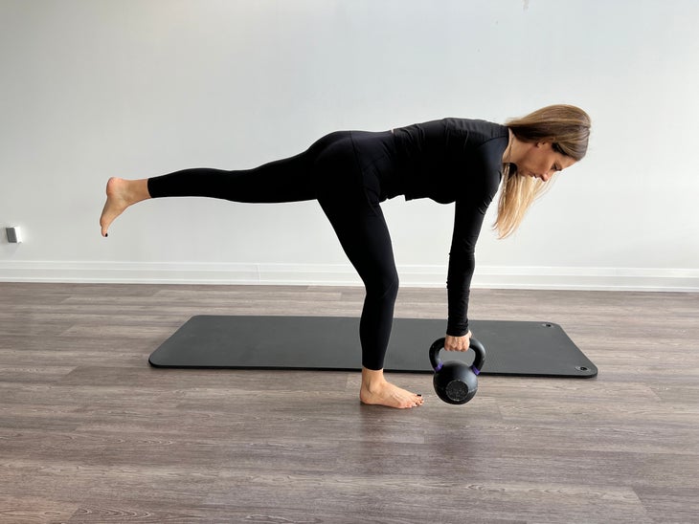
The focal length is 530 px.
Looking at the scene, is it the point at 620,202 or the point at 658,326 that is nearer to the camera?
the point at 658,326

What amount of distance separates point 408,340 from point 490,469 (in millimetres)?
919

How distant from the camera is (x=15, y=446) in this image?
64.2 inches

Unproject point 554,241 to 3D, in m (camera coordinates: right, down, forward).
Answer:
(1.21, -0.12, 3.14)

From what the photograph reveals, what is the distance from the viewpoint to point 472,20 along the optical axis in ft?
9.53

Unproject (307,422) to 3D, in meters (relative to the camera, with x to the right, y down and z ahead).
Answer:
(-0.14, 0.53, 1.76)

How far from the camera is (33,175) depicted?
3.30 meters

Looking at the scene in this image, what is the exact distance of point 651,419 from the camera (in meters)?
1.76

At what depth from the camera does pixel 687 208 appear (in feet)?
9.96

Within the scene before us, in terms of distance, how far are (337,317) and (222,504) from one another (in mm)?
1389

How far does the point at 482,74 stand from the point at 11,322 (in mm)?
2802

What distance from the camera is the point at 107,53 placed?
3096 millimetres

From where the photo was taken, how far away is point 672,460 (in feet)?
5.06

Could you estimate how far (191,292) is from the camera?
3.18 m

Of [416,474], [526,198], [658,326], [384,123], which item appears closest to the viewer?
[416,474]

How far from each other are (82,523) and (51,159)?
8.57 feet

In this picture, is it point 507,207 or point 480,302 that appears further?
point 480,302

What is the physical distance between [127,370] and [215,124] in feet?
5.28

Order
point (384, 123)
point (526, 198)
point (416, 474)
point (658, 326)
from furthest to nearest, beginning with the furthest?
point (384, 123) → point (658, 326) → point (526, 198) → point (416, 474)

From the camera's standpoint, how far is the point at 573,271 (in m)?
3.16

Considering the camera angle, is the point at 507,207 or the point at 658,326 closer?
the point at 507,207

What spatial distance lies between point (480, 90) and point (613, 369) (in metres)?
1.66

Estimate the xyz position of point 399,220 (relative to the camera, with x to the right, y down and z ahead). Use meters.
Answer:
(0.30, -0.25, 3.19)
